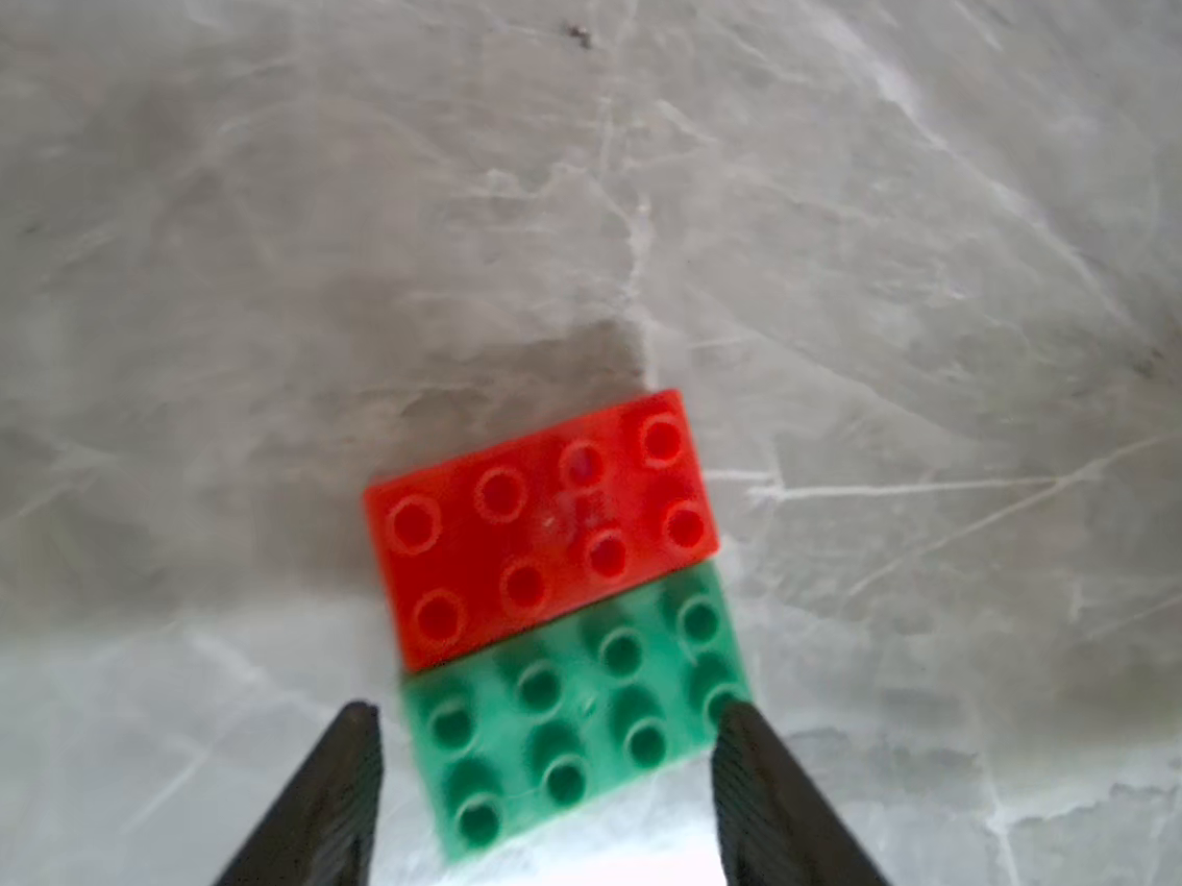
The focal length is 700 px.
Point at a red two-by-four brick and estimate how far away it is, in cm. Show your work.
Pixel: (512, 534)
Opposite edges: (385, 581), (701, 477)
Size in the image = sqrt((701 - 385)**2 + (581 - 477)**2) = 333 px
Actual size ~ 6.4 cm
Distance from the camera = focal length * actual size / size in the image = 700 * 6.4 / 333 = 13.5 cm
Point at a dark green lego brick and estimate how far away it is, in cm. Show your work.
Pixel: (561, 712)
Opposite edges: (423, 773), (737, 649)
Size in the image = sqrt((737 - 423)**2 + (773 - 649)**2) = 338 px
Actual size ~ 6.4 cm
Distance from the camera = focal length * actual size / size in the image = 700 * 6.4 / 338 = 13.3 cm
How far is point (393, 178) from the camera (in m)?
0.15
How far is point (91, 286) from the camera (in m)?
0.14
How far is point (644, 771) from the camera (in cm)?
13.2
